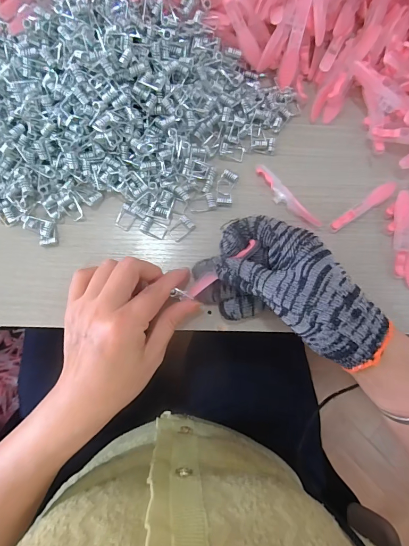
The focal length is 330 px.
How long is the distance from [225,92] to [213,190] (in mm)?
89

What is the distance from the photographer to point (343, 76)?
31.0 cm

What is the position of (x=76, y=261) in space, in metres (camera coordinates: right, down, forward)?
(-0.115, -0.010, 0.301)

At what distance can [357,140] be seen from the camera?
322mm

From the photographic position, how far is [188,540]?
21.1 cm

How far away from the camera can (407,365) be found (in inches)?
9.05

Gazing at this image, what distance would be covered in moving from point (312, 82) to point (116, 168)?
208 millimetres

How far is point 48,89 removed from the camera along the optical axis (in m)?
0.277

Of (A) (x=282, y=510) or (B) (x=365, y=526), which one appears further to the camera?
(B) (x=365, y=526)

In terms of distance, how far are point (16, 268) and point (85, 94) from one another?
15.9cm

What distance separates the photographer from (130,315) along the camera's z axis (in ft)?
0.778

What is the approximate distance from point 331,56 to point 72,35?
0.741 ft

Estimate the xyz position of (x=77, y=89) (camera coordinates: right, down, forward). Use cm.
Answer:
(-10.3, -14.8, 27.1)

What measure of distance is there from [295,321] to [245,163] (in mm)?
163

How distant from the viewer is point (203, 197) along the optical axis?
1.008 feet

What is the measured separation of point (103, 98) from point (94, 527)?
0.316 metres

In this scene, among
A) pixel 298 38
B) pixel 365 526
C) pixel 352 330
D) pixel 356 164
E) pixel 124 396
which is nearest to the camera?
pixel 352 330

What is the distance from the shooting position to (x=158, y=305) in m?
0.256

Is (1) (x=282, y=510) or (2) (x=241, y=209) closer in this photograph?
(1) (x=282, y=510)

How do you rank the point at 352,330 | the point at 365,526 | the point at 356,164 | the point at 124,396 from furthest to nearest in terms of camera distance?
the point at 365,526
the point at 356,164
the point at 124,396
the point at 352,330

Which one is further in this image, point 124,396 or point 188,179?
point 188,179

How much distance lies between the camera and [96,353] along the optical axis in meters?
0.238

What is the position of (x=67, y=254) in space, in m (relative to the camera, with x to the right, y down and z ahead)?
(-0.123, -0.016, 0.300)
